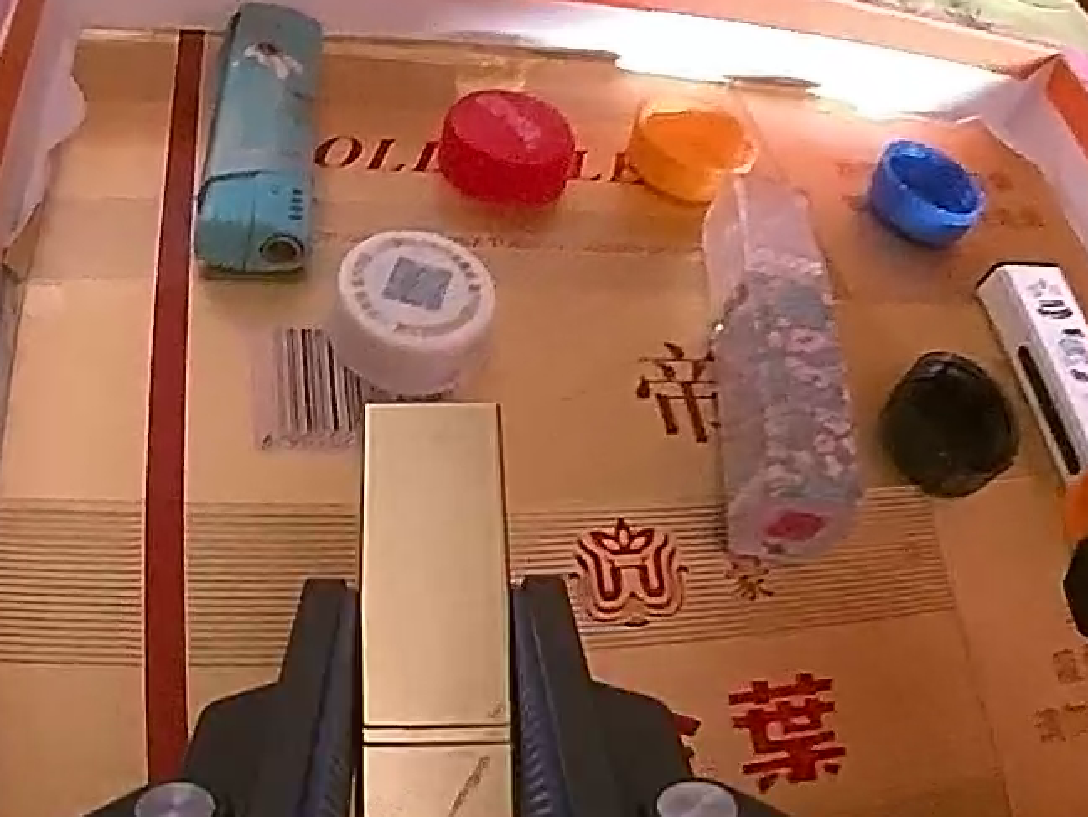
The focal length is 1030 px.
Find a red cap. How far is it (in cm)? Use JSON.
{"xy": [510, 151], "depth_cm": 21.9}
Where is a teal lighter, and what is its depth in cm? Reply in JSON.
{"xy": [267, 83], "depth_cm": 21.8}
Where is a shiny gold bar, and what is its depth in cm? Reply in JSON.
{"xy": [435, 787], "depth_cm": 10.7}
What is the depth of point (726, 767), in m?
0.157
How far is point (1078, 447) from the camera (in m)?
0.202
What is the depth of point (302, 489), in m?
0.169
